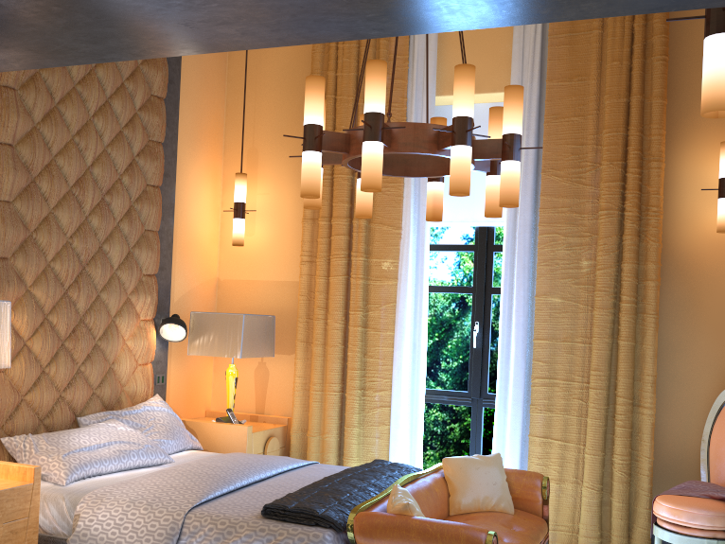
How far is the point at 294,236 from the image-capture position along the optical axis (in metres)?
6.23

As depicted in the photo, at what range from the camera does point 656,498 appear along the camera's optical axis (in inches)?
187

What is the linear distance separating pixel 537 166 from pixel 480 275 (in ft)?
2.88

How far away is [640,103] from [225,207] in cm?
305

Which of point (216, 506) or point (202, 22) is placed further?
point (216, 506)

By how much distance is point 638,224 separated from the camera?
5203 millimetres

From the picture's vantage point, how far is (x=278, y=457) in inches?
192

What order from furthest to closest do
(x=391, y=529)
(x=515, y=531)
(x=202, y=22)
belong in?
1. (x=515, y=531)
2. (x=391, y=529)
3. (x=202, y=22)

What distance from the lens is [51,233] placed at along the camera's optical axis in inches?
180

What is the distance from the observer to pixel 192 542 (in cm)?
357

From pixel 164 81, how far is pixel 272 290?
1.68 m

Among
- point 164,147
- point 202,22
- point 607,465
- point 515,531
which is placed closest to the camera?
point 202,22

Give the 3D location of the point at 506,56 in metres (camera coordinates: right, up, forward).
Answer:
(0.97, 1.45, 5.77)

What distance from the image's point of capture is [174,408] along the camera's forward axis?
590 centimetres

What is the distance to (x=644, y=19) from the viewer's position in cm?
529

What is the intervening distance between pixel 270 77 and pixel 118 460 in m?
3.24

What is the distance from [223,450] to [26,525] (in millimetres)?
2014

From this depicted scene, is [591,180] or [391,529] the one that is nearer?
[391,529]

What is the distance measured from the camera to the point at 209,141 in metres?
6.31

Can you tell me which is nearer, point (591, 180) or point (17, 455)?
point (17, 455)

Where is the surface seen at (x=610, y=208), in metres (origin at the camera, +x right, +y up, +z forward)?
(1.52, 0.39, 5.24)

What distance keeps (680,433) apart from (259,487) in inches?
106

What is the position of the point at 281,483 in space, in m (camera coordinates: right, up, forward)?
(-0.41, -1.09, 4.23)
